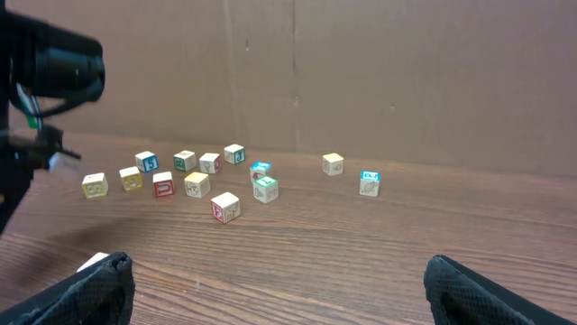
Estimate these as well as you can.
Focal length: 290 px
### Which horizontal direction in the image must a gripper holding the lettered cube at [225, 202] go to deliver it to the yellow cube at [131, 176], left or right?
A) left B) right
A

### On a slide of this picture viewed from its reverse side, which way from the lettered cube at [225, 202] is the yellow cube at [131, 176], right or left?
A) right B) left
A

